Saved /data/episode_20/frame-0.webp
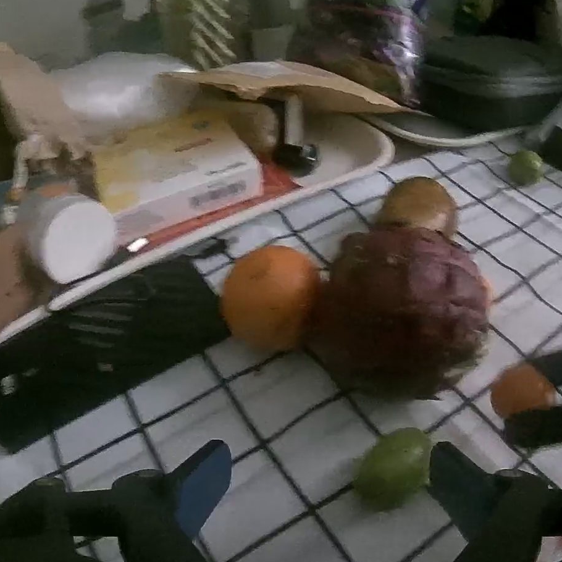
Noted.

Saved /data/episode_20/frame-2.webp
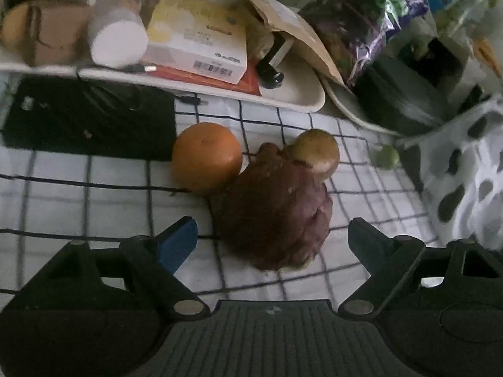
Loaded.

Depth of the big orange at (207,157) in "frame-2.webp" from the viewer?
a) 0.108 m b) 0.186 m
b
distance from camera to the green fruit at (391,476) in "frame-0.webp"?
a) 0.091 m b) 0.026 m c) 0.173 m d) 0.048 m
c
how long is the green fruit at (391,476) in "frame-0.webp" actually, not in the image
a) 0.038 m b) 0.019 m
a
